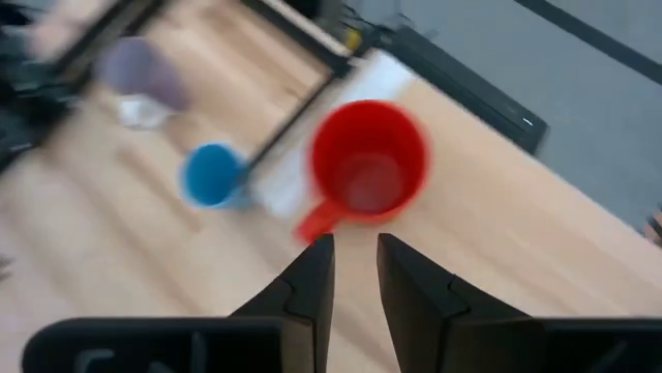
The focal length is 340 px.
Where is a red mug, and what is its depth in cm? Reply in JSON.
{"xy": [368, 149], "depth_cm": 32.5}
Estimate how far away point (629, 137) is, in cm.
130.3
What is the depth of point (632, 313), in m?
0.274
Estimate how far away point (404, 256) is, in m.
0.088
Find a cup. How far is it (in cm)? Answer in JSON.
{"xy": [214, 164], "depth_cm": 43.3}
